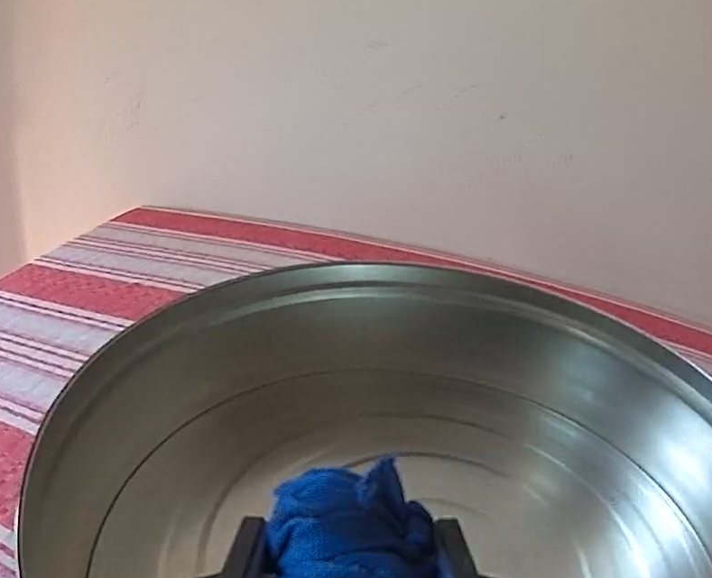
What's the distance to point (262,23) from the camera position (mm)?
about 459 mm
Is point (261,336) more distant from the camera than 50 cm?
no
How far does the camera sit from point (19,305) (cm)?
about 34.4 cm
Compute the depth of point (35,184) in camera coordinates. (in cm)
about 58.0 cm
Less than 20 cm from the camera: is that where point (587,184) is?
no
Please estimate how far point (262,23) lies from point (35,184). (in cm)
about 34.0 cm
